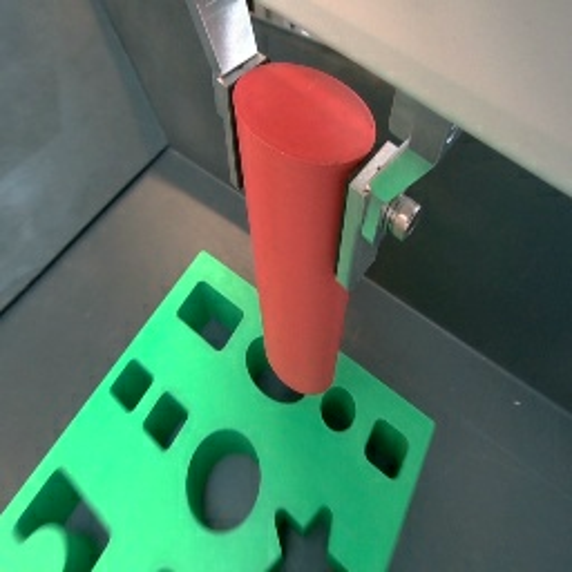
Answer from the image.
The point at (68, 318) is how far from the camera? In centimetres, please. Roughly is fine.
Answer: about 36 centimetres
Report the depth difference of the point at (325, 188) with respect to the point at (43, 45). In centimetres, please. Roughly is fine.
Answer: about -28 centimetres
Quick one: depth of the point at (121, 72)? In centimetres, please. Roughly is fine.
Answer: about 45 centimetres
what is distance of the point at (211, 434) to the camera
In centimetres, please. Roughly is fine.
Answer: about 26 centimetres
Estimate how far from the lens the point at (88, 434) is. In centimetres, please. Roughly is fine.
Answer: about 26 centimetres
